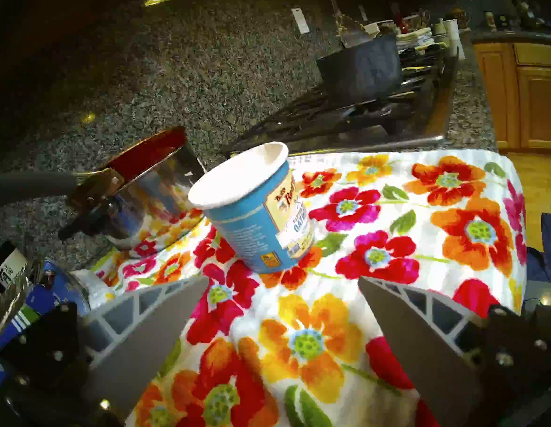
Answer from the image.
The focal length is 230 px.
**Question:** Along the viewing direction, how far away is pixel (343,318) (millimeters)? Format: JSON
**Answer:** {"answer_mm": 131}

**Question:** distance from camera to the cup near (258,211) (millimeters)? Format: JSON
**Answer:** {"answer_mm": 154}

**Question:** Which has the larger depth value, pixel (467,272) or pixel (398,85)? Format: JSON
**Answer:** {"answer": "pixel (398,85)"}

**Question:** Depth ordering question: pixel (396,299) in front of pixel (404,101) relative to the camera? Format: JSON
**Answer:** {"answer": true}

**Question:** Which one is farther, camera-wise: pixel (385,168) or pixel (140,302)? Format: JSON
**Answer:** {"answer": "pixel (385,168)"}

